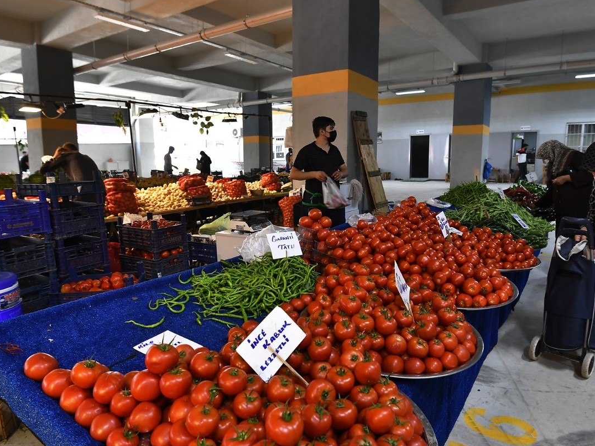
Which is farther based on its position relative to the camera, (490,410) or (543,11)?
(543,11)

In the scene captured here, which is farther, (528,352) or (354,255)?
(528,352)

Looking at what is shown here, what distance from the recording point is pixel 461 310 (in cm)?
258

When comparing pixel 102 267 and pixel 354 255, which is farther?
pixel 102 267

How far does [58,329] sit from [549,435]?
2841 millimetres

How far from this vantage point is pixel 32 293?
4.46 meters

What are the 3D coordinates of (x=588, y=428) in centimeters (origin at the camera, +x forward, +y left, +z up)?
(258, -185, -131)

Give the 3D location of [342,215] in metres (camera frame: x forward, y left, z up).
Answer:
(4.52, -0.49, 0.08)

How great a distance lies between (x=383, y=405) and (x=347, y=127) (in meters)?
5.54

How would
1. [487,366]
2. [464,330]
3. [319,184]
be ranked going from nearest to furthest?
[464,330]
[487,366]
[319,184]

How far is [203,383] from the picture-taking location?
125 centimetres

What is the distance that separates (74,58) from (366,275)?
1591cm

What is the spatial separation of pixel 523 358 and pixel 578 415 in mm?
810

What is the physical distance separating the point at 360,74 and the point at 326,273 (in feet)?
15.7

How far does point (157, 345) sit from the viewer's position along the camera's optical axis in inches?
57.1

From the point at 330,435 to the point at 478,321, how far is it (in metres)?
2.11

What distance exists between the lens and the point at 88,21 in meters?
10.7

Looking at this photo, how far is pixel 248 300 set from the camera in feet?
7.38

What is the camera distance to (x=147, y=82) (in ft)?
70.4

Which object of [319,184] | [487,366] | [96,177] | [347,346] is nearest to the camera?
[347,346]

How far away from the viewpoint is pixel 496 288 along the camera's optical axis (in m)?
2.68

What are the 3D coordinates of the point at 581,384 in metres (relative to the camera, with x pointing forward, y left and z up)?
(3.09, -2.16, -1.23)

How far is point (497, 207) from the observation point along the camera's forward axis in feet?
16.6
